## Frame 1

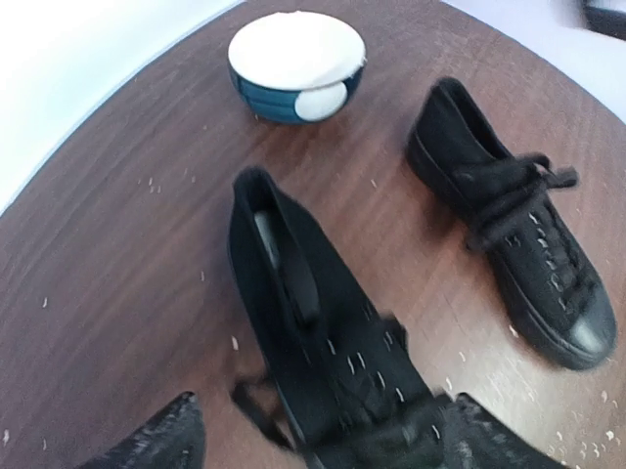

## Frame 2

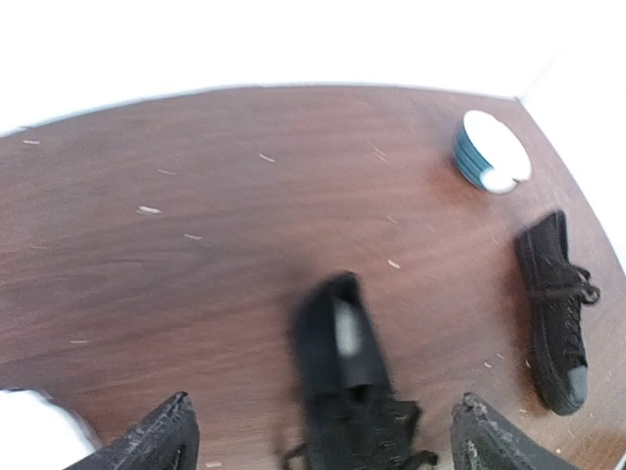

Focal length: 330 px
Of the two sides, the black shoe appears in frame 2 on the right.
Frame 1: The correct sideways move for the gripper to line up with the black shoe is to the right.
